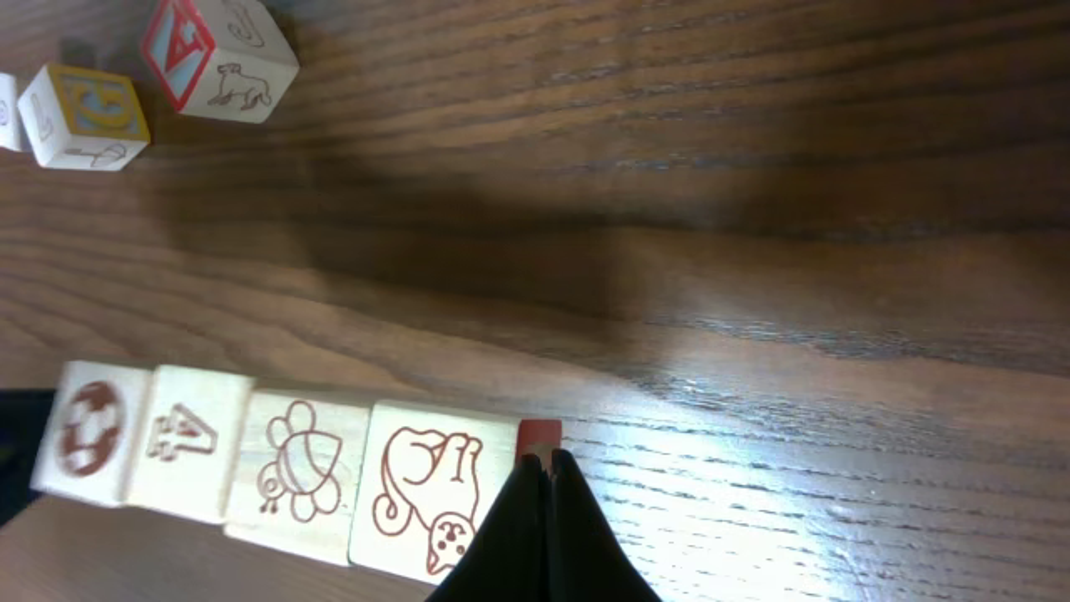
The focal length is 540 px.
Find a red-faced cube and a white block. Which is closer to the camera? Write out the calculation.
Red-faced cube: at (221, 59), depth ≈ 16.1 cm
White block: at (198, 398), depth ≈ 11.6 cm
Depths: 11.6 < 16.1
Closer to the camera: white block
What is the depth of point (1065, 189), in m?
0.10
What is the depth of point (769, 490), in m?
0.13
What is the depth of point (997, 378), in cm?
10.9
